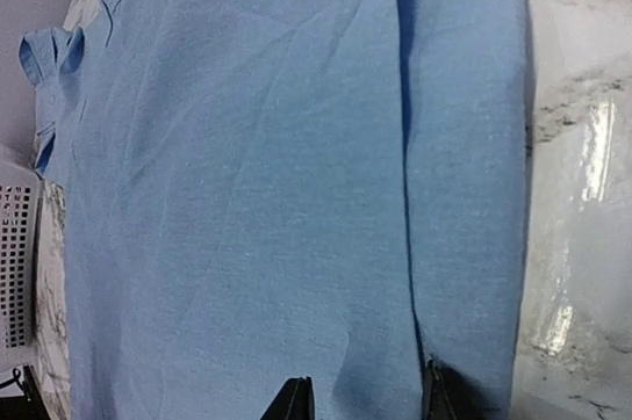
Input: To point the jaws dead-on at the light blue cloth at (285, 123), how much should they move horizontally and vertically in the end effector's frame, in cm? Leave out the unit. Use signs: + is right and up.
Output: (-2.7, 5.1)
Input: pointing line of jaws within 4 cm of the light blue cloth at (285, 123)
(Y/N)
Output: N.
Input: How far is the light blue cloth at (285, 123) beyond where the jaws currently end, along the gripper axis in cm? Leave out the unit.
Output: 6.8
